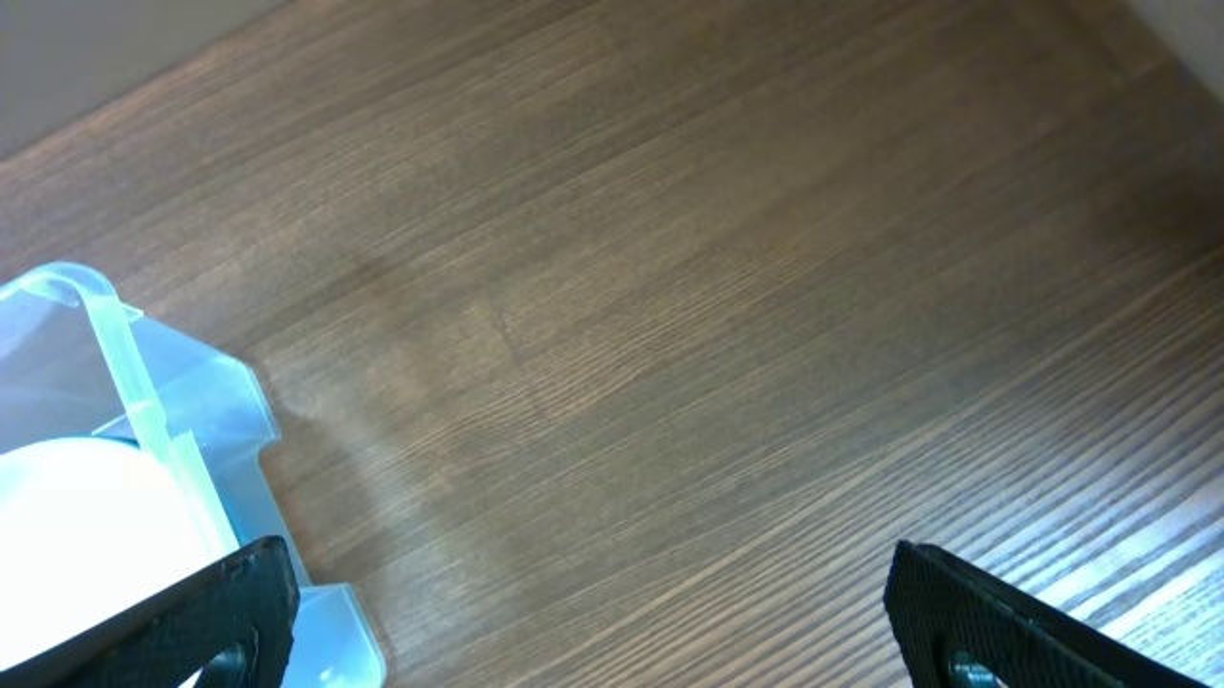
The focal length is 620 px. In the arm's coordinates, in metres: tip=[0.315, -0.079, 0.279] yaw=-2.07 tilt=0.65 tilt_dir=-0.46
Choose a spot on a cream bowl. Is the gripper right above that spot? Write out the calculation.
Cream bowl: at (77, 516)
Spot straight below the gripper: (625, 504)
Offset right in the picture ≈ -0.290 m
Offset up in the picture ≈ -0.007 m
Picture right, in the arm's axes = (cos(yaw), sin(yaw)) = (cos(-2.07), sin(-2.07)) = (-0.479, -0.878)
Picture up, in the arm's axes = (-sin(yaw), cos(yaw)) = (0.878, -0.479)
Move = offset right · picture right + offset up · picture up = -0.290 · (-0.479, -0.878) + (-0.007) · (0.878, -0.479) = (0.133, 0.258) m
New position = tip + move = (0.315, -0.079) + (0.133, 0.258) = (0.448, 0.179) m
Length of the move = √(0.133² + 0.258²) = 0.290 m
Lined up (within 0.02 m)? 0.290 ≥ 0.02, so no
